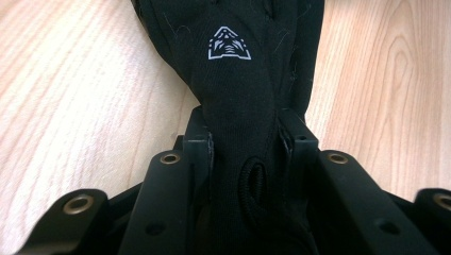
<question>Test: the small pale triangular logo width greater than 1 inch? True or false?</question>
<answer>false</answer>
